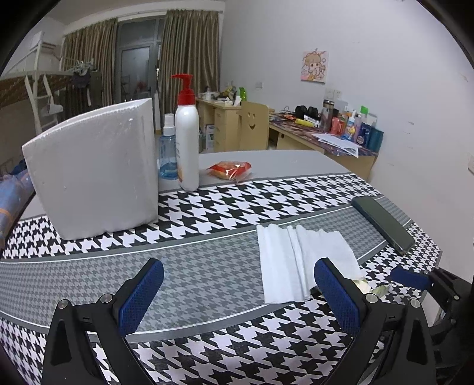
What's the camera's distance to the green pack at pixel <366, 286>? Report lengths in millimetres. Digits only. 145
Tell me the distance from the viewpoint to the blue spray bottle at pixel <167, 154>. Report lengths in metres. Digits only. 0.322
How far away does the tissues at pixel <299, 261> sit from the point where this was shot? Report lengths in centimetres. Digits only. 20.1
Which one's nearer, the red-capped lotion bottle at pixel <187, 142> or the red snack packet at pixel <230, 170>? red-capped lotion bottle
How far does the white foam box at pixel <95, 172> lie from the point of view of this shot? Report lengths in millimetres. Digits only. 156
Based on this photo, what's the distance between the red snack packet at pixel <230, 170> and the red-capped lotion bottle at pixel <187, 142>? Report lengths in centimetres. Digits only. 11.0
